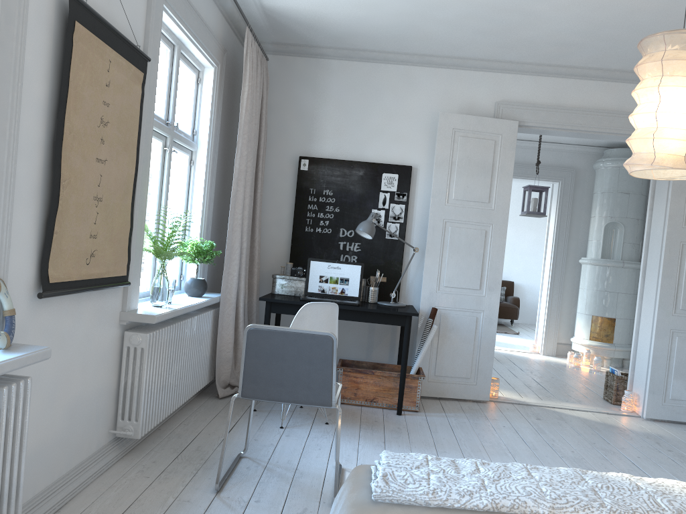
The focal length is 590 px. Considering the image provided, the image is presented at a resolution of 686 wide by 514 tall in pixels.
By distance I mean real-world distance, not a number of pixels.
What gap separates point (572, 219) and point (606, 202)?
58 cm

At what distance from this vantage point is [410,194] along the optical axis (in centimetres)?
500

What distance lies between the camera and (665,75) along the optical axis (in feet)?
7.47

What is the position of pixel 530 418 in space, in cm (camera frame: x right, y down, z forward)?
(145, 117, 459)

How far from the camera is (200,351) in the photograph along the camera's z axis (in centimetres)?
401

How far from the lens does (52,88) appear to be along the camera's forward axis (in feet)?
7.18

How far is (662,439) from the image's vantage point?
4363 millimetres

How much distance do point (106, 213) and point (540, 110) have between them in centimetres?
365

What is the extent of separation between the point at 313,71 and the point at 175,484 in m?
3.53

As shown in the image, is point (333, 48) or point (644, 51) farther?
point (333, 48)

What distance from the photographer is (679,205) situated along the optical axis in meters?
4.81

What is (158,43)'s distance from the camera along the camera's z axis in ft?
10.1

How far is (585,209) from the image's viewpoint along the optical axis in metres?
7.90

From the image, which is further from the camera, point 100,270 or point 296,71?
point 296,71

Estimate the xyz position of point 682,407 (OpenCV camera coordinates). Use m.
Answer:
(2.78, 1.14, 4.86)

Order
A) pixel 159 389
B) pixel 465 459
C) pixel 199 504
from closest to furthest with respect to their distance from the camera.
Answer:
1. pixel 465 459
2. pixel 199 504
3. pixel 159 389

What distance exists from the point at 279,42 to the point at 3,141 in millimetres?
3392

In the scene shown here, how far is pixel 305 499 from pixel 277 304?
5.99 feet

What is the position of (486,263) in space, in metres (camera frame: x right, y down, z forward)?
(1.19, -0.04, 4.90)

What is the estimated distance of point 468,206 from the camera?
486cm

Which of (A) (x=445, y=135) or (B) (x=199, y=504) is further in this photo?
(A) (x=445, y=135)

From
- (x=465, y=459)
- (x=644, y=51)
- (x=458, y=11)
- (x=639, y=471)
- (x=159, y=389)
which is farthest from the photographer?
(x=458, y=11)

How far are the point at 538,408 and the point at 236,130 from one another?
3.41 m
